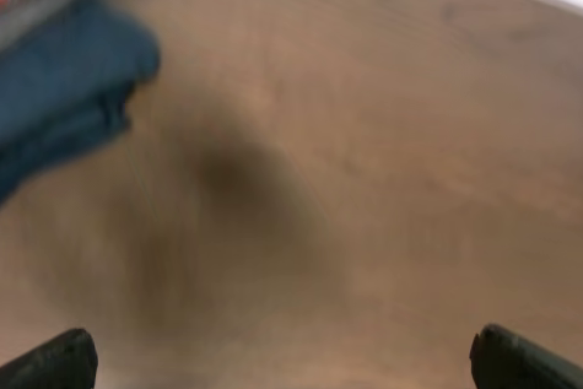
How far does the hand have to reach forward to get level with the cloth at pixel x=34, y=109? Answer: Around 7.1 inches
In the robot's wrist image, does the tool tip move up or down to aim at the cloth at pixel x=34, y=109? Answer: Up
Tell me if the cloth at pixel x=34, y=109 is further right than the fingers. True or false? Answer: False
